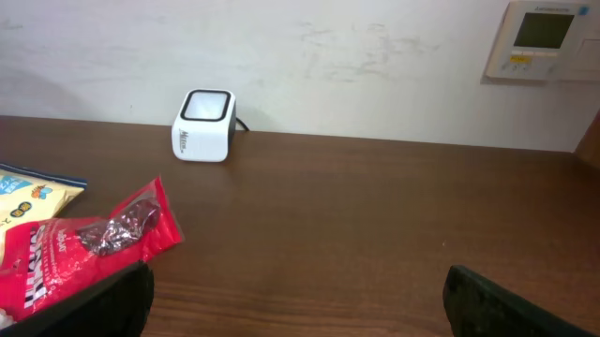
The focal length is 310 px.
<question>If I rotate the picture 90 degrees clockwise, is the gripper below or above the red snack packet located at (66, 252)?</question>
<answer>Below</answer>
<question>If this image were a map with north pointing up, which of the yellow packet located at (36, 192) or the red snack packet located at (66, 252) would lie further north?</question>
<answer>The yellow packet</answer>
